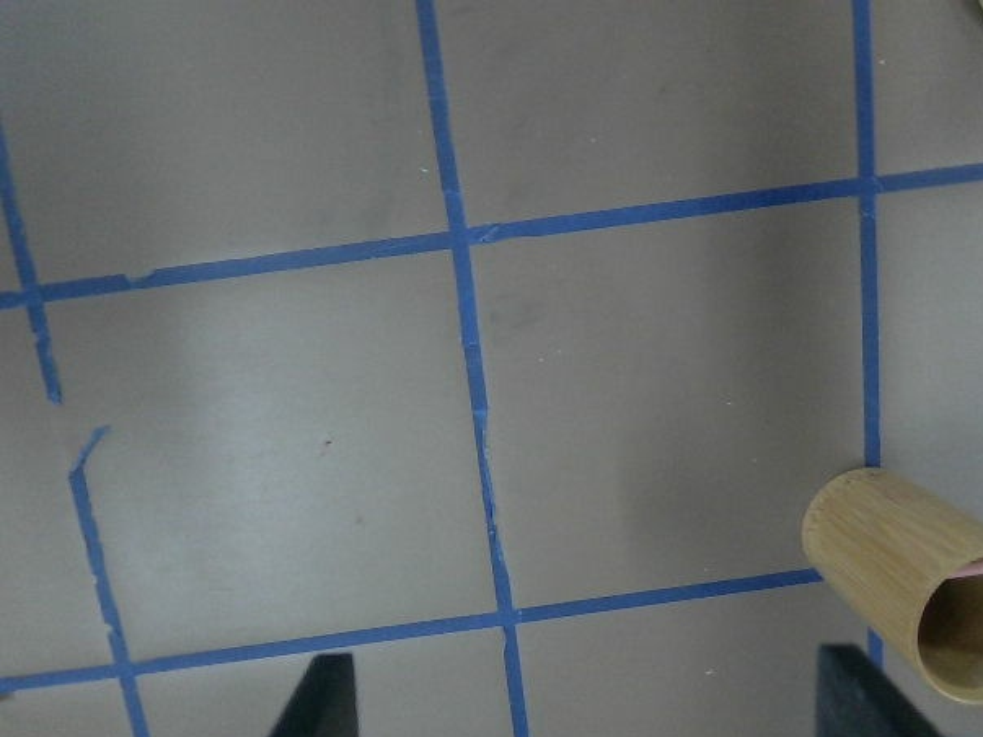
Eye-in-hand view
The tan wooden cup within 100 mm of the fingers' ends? No
